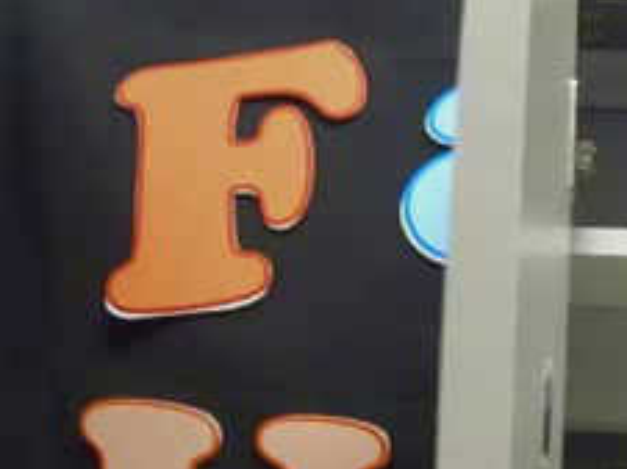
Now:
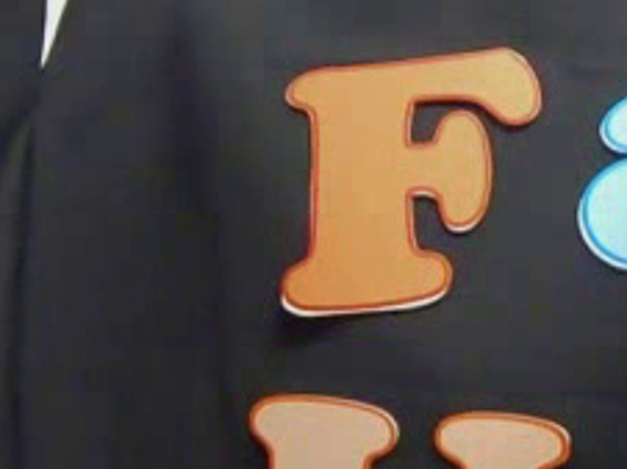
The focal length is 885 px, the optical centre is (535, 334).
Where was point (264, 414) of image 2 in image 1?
[95, 419]
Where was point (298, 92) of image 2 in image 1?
[126, 92]
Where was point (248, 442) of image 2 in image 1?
[80, 447]
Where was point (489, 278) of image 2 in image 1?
[309, 277]
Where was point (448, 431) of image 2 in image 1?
[269, 434]
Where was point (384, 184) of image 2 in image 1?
[207, 183]
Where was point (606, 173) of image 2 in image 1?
[428, 166]
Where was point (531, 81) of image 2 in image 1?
[356, 74]
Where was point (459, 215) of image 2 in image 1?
[279, 212]
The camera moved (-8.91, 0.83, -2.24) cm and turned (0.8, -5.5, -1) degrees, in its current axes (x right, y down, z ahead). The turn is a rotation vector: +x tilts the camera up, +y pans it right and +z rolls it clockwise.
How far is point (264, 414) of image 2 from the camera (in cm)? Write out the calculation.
Match in image 1: (95, 419)
Lens distortion: too large to triangulate
Depth ~ 83.5 cm
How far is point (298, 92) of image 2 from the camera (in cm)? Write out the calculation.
Match in image 1: (126, 92)
Lens distortion: too large to triangulate
Depth ~ 87.0 cm
